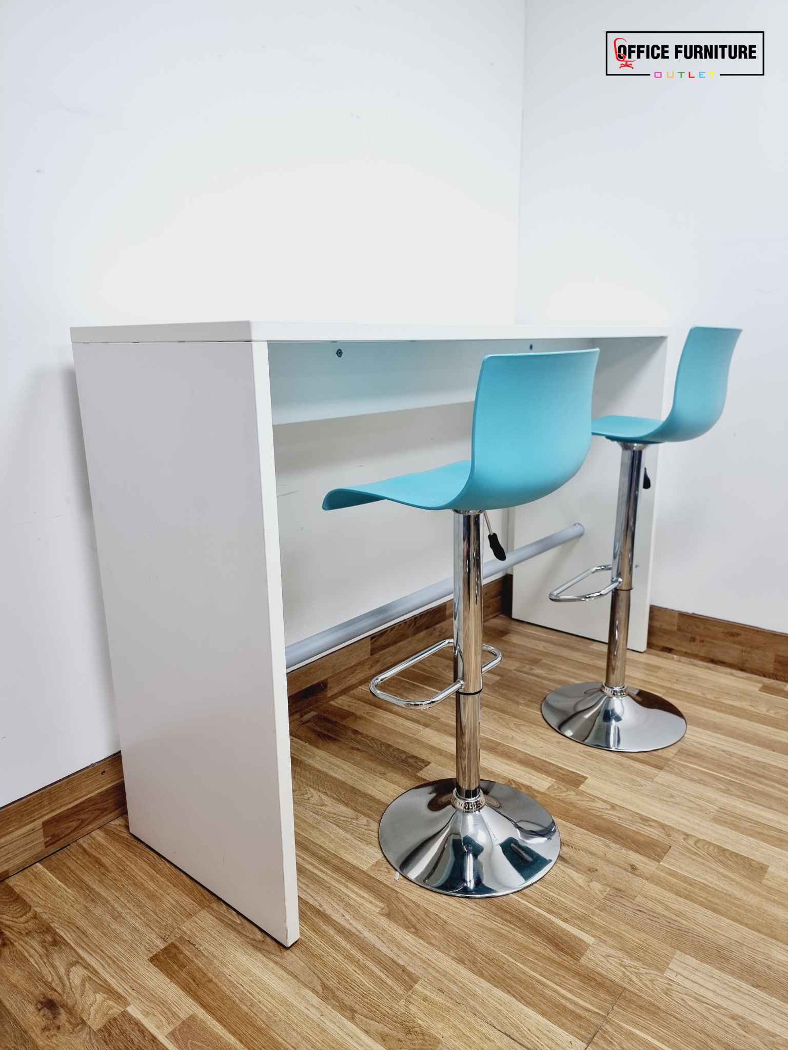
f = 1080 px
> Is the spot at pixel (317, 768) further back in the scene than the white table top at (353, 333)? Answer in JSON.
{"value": true}
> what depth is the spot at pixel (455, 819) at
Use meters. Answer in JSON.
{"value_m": 2.51}
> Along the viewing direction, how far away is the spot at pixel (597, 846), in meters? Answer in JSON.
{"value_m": 2.50}
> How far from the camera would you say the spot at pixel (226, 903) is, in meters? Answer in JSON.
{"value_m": 2.32}
